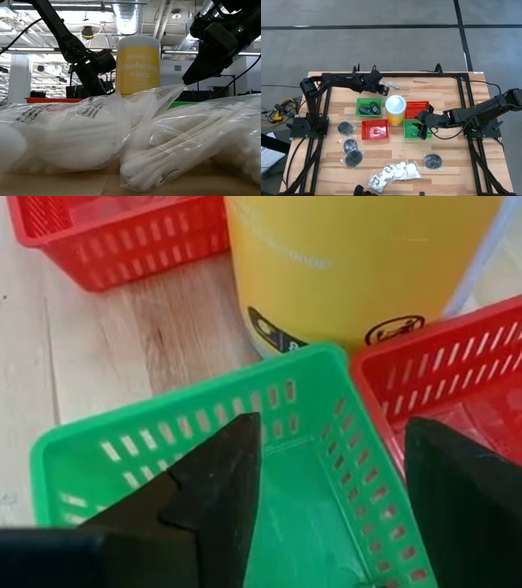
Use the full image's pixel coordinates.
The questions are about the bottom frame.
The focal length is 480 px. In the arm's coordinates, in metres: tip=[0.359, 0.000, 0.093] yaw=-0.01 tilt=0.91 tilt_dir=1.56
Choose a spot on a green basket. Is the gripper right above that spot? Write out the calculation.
Green basket: at (302, 428)
Going straight down, the gripper lands at: (313, 525)
Error right in the picture ~ -0.004 m
Error up in the picture ~ 0.040 m
Picture right, in the arm's axes = (cos(yaw), sin(yaw)) = (cos(-0.01), sin(-0.01)) = (1.000, -0.010)
Picture up, in the arm's axes = (-sin(yaw), cos(yaw)) = (0.010, 1.000)
Move = error right * picture right + error up * picture up = -0.004 * (1.000, -0.010) + 0.040 * (0.010, 1.000) = (-0.004, 0.040) m
Target = tip + move = (0.359, 0.000) + (-0.004, 0.040) = (0.355, 0.040) m
Distance to move = sqrt((-0.004)**2 + 0.040**2) = 0.040 m
Lined up (within 0.02 m)? 0.040 >= 0.02, so no
